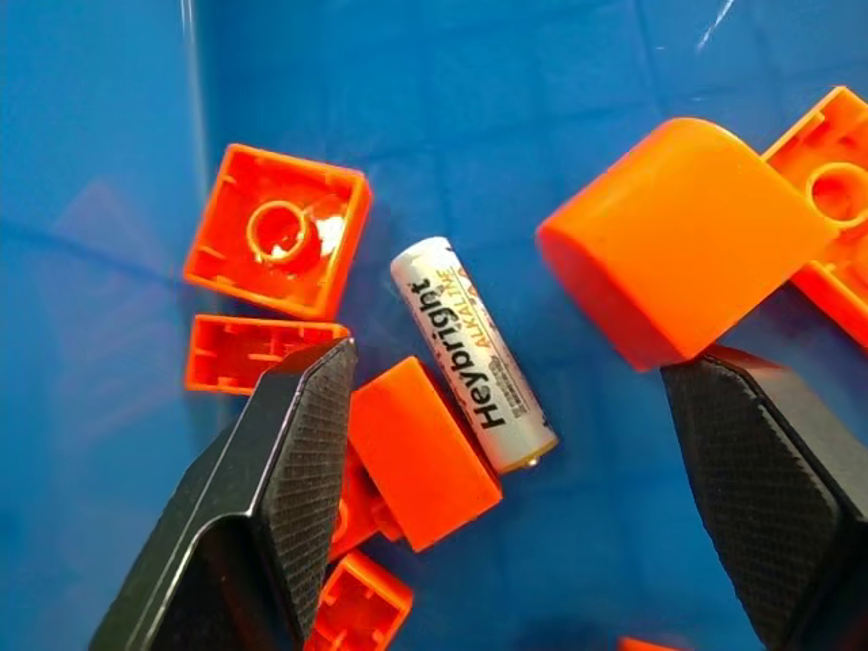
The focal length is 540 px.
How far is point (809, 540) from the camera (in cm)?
6.1
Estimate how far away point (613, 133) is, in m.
0.127
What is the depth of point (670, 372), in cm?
9.2
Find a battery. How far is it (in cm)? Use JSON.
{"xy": [505, 414], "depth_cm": 11.0}
